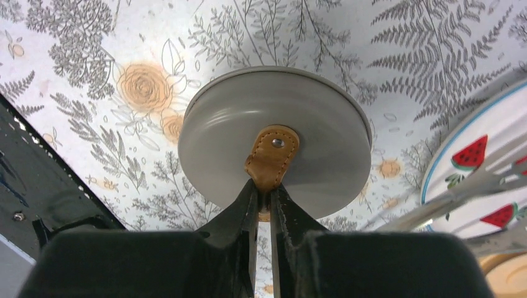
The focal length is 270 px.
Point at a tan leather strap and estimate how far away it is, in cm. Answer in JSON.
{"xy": [275, 148], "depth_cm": 12.2}
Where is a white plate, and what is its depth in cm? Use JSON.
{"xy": [494, 124], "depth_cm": 22.3}
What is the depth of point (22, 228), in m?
0.280
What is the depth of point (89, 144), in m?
0.237
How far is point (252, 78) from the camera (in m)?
0.120
